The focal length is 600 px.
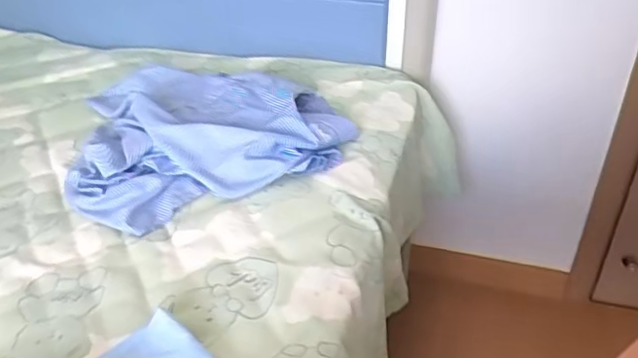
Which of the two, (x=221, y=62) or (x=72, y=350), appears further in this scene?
(x=221, y=62)

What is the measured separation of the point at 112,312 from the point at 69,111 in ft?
1.703

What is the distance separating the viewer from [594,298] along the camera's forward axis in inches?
56.83

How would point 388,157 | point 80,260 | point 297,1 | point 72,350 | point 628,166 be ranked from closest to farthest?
point 72,350 → point 80,260 → point 388,157 → point 297,1 → point 628,166

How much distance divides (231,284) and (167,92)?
45.6 centimetres

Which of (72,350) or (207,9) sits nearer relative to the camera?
(72,350)

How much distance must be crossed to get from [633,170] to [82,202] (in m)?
1.105

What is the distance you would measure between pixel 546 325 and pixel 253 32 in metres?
1.009

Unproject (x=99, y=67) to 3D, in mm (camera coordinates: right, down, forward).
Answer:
(-435, -221, 1193)

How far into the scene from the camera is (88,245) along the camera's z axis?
0.763m

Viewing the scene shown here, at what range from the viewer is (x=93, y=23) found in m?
1.387

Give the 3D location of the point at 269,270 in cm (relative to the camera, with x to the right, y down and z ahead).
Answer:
(-5.8, 10.8, 70.4)

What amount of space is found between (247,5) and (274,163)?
501mm

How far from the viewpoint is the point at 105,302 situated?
67.4cm

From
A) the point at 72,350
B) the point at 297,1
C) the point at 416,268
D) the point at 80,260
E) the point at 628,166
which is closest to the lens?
the point at 72,350

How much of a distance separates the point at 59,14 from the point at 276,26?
524mm

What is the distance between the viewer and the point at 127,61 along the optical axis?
1205 mm

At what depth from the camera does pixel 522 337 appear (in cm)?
152.7

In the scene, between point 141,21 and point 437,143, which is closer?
point 437,143

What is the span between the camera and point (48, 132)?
0.998 m

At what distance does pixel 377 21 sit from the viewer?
1.175m

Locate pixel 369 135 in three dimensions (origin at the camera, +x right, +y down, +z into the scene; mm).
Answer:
(79, -68, 945)

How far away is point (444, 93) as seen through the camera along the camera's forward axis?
133.1 cm
